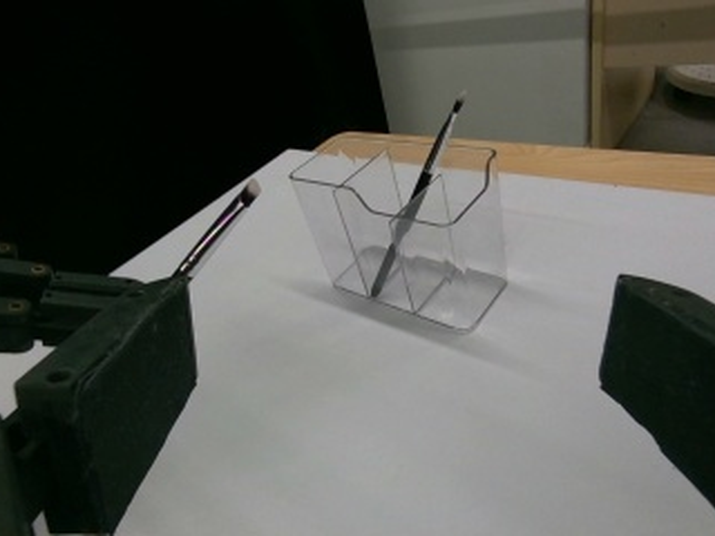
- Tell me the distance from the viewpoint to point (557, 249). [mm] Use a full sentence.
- The range from the camera to point (557, 249) is 354 millimeters.
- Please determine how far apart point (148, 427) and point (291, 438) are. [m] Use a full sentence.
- The distance of point (148, 427) from point (291, 438) is about 0.223 meters.
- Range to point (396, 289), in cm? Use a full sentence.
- In camera coordinates, point (396, 289) has a depth of 33.3 centimeters.
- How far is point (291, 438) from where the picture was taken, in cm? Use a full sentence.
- Looking through the camera, point (291, 438) is about 28.5 centimeters away.
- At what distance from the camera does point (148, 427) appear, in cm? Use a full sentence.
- The distance from the camera to point (148, 427) is 7.5 centimeters.
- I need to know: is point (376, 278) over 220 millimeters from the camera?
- Yes.
